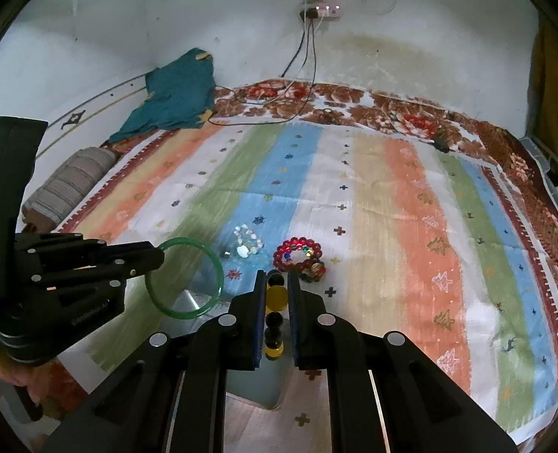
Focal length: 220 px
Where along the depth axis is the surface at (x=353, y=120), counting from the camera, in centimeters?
In camera coordinates, the surface at (x=353, y=120) has a depth of 70.4 centimeters.
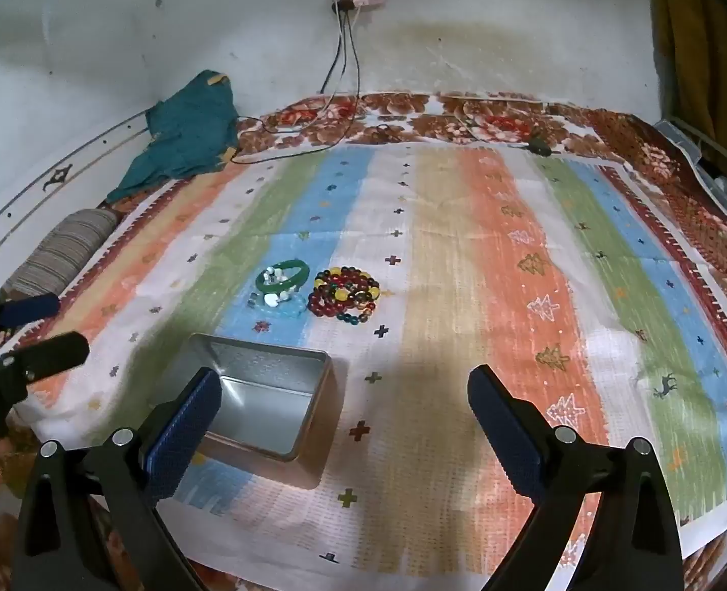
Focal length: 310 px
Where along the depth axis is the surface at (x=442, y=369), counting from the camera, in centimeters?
In camera coordinates, the surface at (x=442, y=369) has a depth of 28.4 centimeters.
